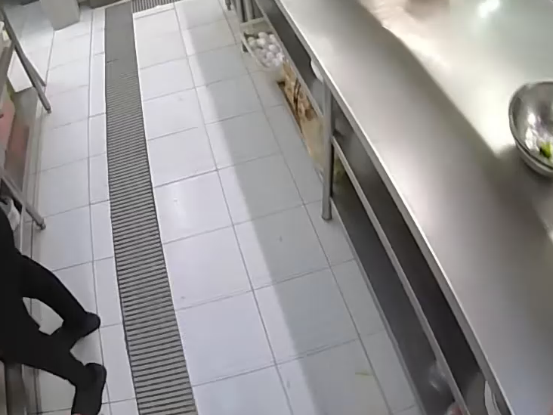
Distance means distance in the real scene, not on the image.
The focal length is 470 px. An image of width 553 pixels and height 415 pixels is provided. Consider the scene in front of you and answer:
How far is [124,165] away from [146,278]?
66.9 centimetres

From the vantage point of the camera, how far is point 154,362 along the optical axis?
1.61 m

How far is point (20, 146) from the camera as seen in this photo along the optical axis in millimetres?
2050

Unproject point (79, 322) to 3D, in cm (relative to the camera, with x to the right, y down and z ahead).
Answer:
(-74.3, 45.3, 161.9)

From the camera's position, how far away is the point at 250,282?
1.75m

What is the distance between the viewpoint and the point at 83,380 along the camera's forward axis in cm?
148.0

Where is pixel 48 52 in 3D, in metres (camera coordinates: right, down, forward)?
(-1.625, -1.073, 2.879)

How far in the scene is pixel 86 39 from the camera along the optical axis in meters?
2.92

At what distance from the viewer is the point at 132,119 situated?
2409 mm

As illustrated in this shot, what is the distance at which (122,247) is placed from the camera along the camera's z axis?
1.91 m

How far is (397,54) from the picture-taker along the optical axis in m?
1.11

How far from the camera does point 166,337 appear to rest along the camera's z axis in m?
1.68

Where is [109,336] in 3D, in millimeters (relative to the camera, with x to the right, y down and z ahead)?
(-632, 506, 1655)
